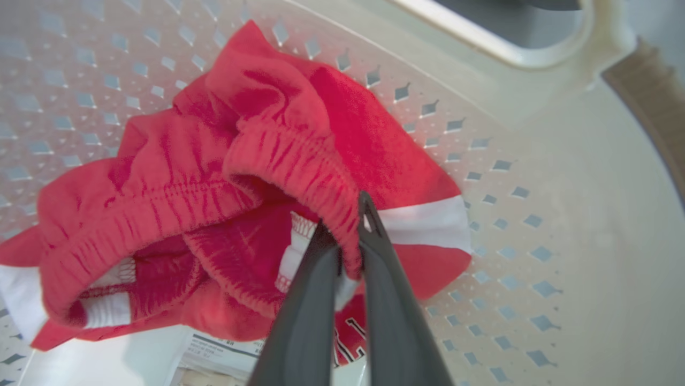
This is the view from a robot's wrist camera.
* **depth reading for the paper label at (225,354):** 14.6 centimetres.
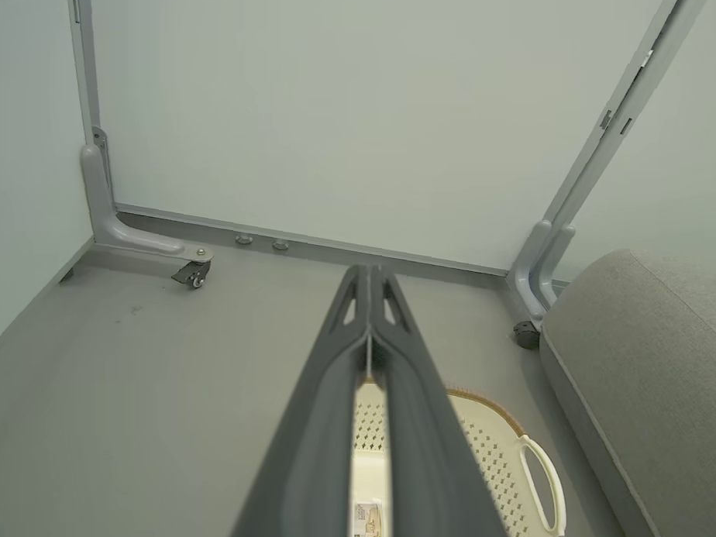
* **depth reading for the spot at pixel (457,8):** 60.5 centimetres.
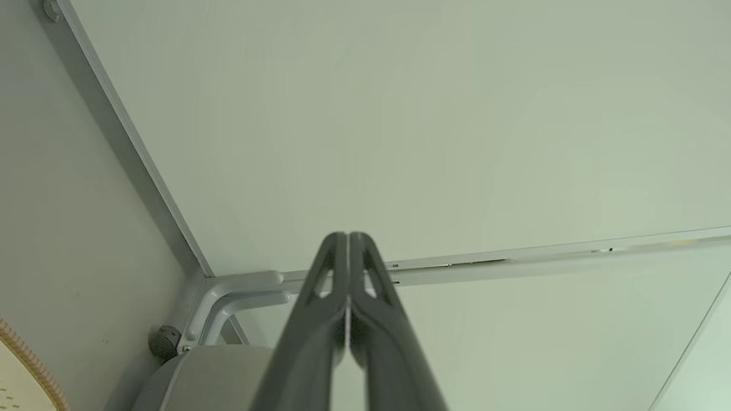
* **depth reading for the wall panel at (593,353):** 104.5 centimetres.
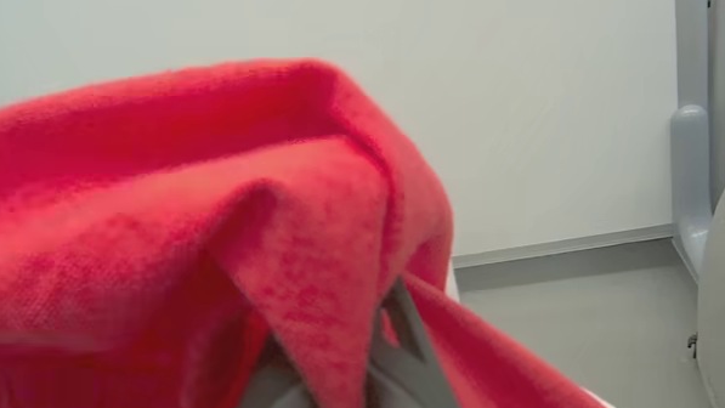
* **depth reading for the spot at pixel (624,24):** 64.8 centimetres.
